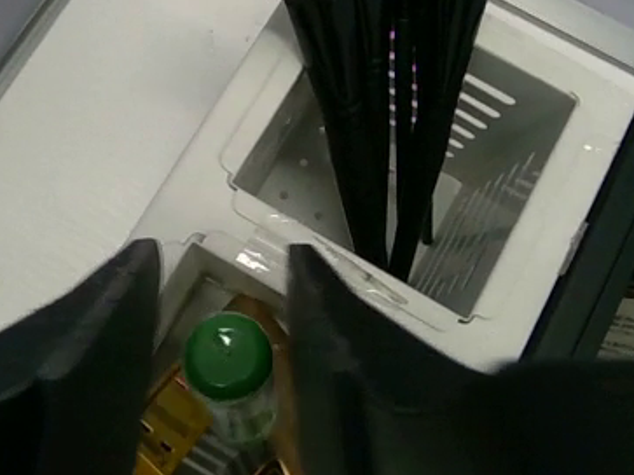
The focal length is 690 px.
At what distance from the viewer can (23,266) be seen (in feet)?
0.992

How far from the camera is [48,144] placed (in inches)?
12.32

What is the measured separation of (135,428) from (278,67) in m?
0.111

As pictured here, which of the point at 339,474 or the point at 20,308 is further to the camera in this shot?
the point at 20,308

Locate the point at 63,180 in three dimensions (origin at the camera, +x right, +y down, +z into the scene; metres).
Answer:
(-0.119, -0.026, 0.311)

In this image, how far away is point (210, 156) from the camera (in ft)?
0.615

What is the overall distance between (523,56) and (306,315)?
133 mm

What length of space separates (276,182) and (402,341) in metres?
0.209

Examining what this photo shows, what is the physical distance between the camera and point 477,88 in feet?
0.732

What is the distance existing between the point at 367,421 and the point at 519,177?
0.568ft

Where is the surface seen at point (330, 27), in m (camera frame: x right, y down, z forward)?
(0.004, -0.056, 0.180)

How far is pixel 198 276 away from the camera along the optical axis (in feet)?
0.650

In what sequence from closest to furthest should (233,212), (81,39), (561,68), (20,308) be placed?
(233,212)
(561,68)
(20,308)
(81,39)

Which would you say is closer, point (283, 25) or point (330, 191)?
point (283, 25)

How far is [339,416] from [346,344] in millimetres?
16

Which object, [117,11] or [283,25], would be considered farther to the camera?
[117,11]

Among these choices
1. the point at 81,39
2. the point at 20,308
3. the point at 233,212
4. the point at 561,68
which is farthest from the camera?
the point at 81,39

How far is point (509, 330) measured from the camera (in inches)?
7.50

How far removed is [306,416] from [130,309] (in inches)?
1.35

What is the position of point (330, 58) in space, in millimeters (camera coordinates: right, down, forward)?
(4, -50, 188)

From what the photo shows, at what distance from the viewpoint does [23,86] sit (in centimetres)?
31.8

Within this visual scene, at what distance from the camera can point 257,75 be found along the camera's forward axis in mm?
193

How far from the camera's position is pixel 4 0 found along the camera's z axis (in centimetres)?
31.9
